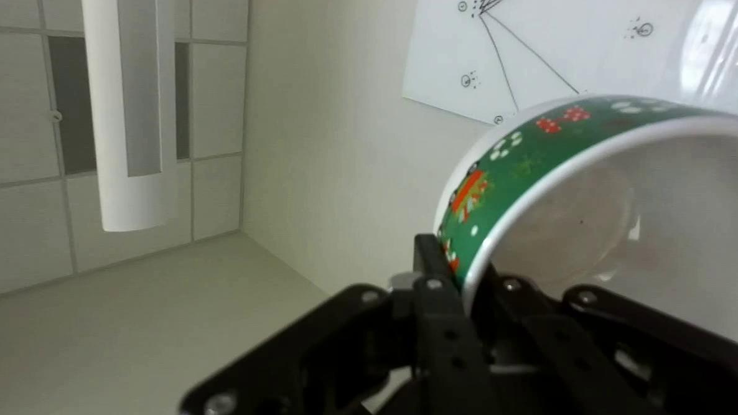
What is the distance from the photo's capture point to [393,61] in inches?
39.08

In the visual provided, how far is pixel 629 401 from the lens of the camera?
0.248 ft

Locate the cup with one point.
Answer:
(519,170)

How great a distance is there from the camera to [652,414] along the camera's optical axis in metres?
0.073

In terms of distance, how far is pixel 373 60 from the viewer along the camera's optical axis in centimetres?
102.0

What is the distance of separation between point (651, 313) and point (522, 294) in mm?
30

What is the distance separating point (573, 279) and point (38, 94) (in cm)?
105.2

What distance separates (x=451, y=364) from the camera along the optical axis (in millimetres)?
88

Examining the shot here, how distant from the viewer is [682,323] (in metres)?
0.110

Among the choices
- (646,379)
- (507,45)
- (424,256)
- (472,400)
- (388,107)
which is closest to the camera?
(472,400)

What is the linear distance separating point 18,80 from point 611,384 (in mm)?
1091

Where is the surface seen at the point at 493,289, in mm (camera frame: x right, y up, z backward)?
(34, -23, -126)

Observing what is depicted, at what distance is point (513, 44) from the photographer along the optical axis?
2.784 feet

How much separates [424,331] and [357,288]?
0.028 metres

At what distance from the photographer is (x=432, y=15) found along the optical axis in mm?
920

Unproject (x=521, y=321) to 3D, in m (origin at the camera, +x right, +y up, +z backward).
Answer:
(0.035, -0.026, -0.104)

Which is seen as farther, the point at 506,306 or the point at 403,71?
the point at 403,71

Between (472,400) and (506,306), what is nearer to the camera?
(472,400)
